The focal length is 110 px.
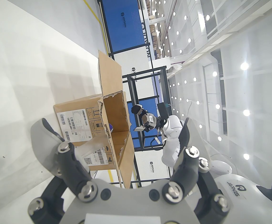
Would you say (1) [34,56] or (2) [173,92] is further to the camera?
(2) [173,92]

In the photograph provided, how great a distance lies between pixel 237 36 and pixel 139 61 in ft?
10.278

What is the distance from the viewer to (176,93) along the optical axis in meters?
6.419

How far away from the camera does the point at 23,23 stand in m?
0.256

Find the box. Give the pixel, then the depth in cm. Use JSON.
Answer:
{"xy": [77, 120], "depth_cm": 33.1}

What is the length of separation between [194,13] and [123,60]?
3.231m

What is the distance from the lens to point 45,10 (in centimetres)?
114.0

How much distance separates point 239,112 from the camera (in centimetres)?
369.3

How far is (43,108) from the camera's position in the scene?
29.5 centimetres

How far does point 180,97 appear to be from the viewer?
6.329 meters

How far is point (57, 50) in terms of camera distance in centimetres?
38.1

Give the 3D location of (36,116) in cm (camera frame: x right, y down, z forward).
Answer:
(-25.5, 1.2, 27.1)

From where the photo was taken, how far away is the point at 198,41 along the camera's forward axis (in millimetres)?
4213

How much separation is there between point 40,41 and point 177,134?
2.093 feet

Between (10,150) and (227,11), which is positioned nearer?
(10,150)

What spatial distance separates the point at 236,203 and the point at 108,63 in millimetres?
623

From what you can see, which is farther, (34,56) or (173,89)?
(173,89)

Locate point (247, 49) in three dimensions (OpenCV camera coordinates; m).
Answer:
(3.156, -1.771, 3.114)
